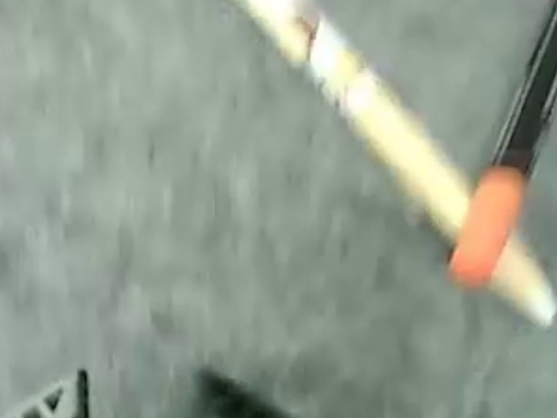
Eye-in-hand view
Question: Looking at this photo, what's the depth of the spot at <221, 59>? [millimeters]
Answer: Approximately 233 mm.

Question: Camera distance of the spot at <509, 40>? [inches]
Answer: Roughly 9.8 in from the viewpoint.

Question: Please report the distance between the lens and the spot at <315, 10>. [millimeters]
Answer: The depth is 245 mm.

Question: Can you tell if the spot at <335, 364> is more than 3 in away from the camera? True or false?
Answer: True.

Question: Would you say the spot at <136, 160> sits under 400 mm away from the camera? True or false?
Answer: True.

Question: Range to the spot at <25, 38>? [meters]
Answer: I'd say 0.228 m.

